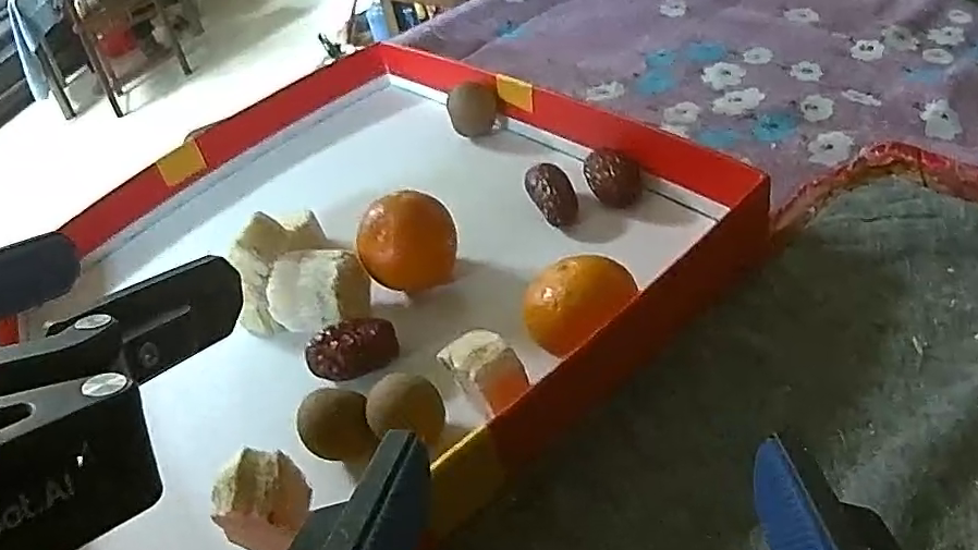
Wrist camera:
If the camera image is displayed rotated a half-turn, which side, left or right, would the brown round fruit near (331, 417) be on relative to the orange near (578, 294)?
right
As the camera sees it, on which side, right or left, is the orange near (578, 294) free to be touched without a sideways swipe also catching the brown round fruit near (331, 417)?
right
